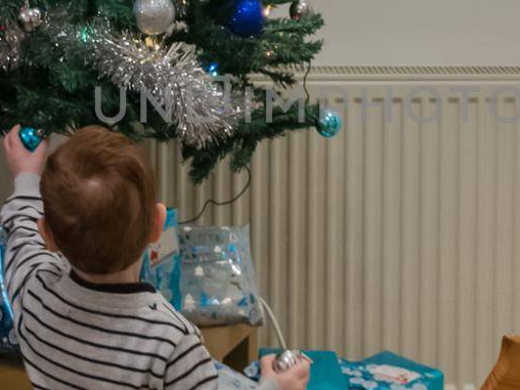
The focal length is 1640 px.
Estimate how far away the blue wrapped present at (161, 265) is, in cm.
276.8
